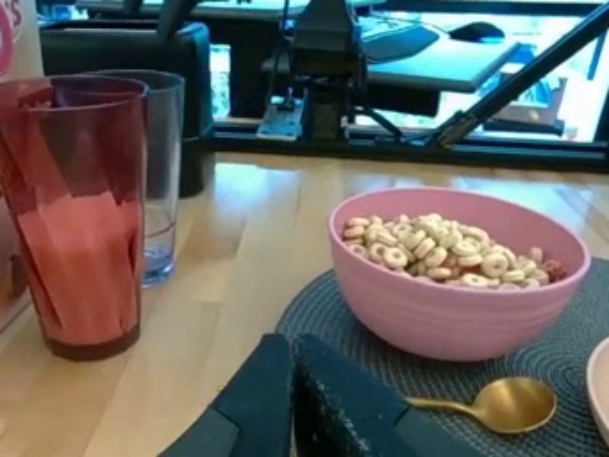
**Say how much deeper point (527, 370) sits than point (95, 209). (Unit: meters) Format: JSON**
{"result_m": 0.067}

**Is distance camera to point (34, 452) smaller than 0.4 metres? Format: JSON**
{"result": true}

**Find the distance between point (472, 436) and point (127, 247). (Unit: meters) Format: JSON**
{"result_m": 0.211}

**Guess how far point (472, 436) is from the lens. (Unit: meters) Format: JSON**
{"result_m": 0.304}

